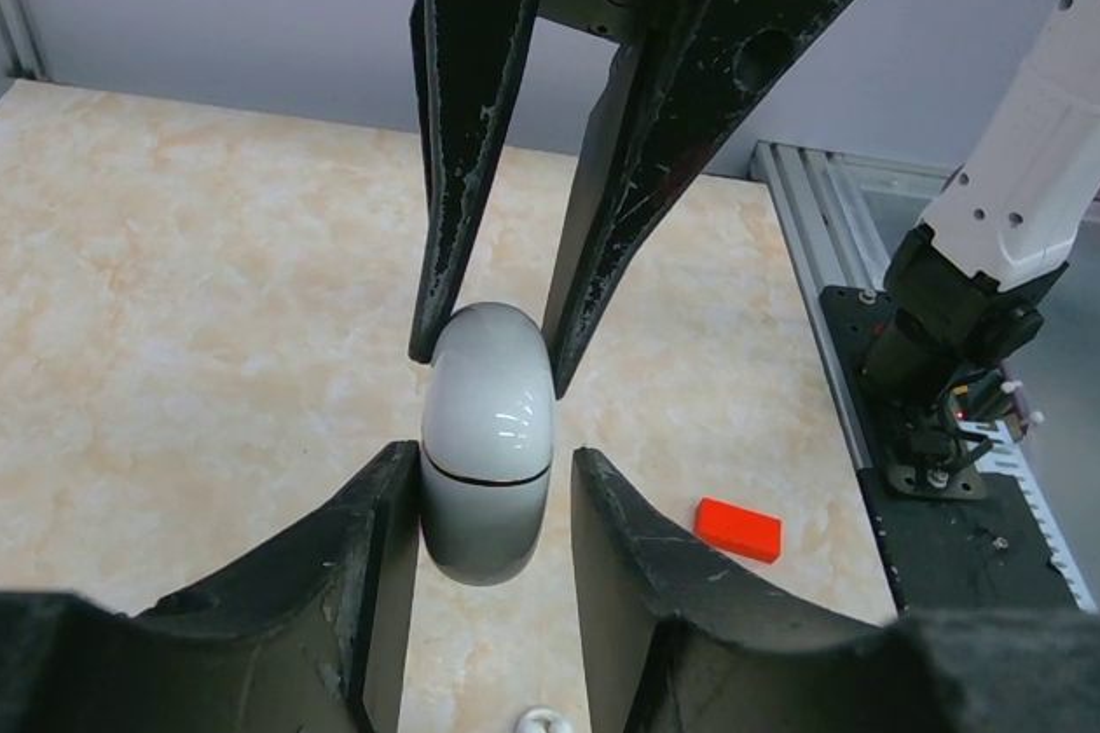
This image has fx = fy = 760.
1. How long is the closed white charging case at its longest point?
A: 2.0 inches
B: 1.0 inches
A
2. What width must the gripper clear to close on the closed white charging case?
0.9 inches
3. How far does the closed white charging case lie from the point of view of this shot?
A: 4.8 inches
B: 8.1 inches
A
